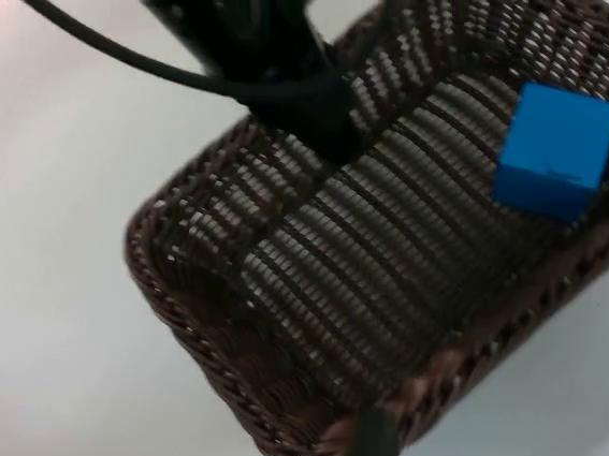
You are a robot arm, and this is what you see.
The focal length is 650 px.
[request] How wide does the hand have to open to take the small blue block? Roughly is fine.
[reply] 0.06 m
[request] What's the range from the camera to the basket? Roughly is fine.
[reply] 0.45 m
